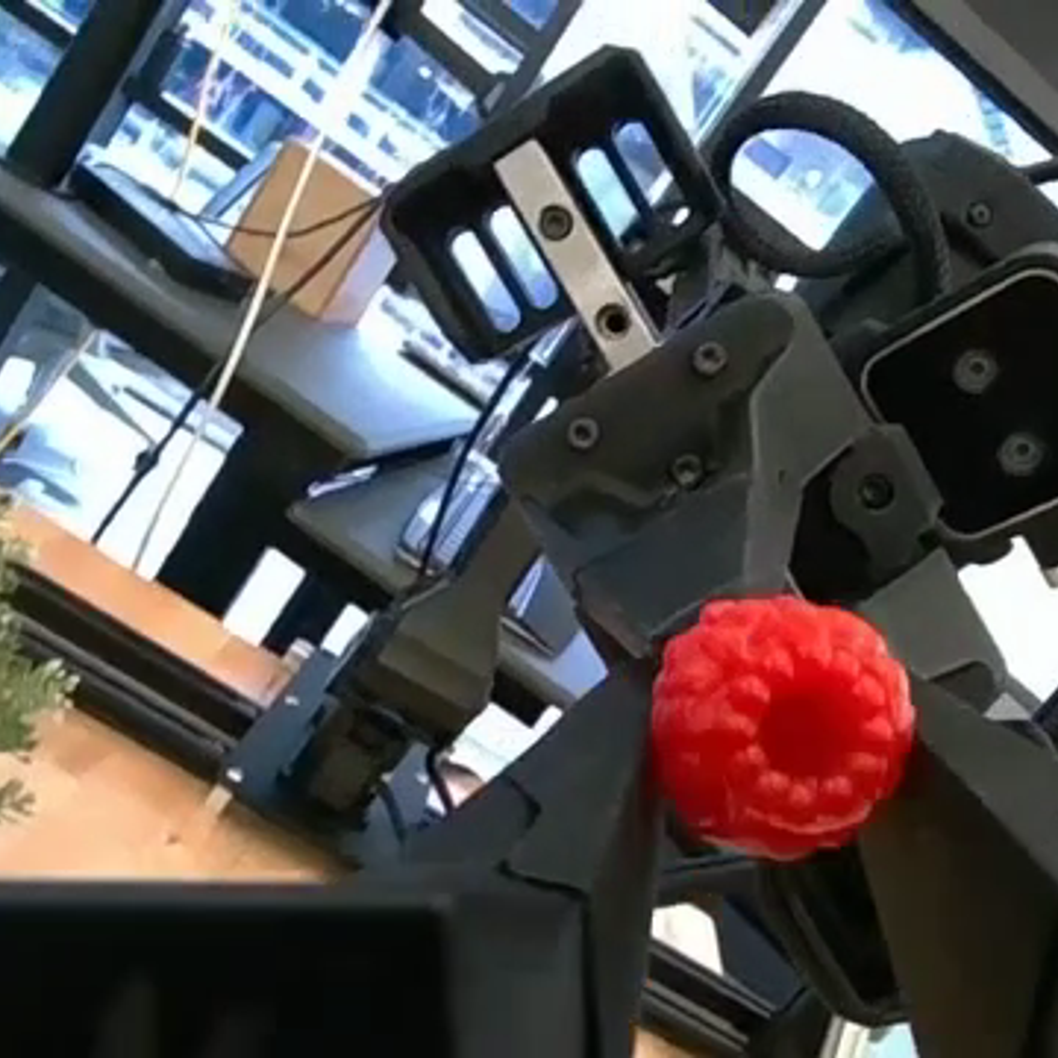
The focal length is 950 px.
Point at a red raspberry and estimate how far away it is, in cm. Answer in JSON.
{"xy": [780, 689], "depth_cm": 8.5}
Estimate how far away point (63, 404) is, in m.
2.471
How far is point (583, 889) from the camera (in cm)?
6.2
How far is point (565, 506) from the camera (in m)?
0.168
